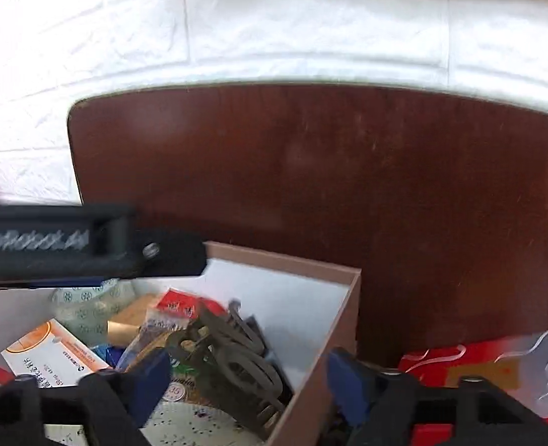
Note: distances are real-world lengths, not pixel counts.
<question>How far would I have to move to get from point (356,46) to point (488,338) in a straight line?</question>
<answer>231 millimetres</answer>
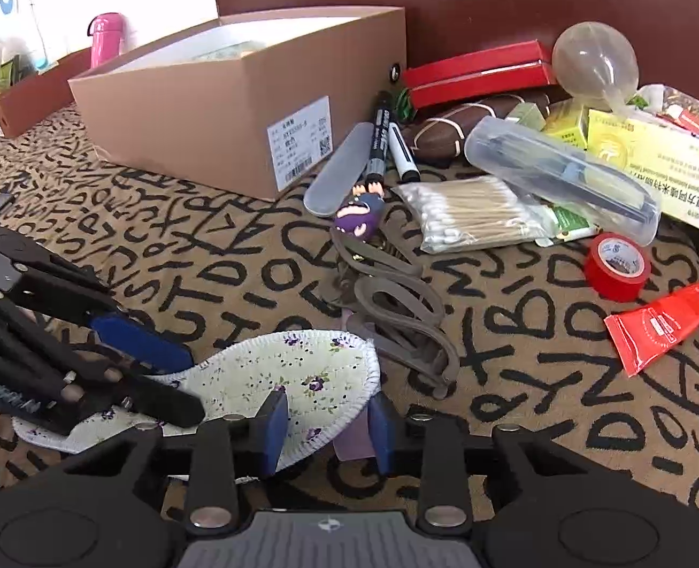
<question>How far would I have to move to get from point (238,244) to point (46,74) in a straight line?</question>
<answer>821 millimetres</answer>
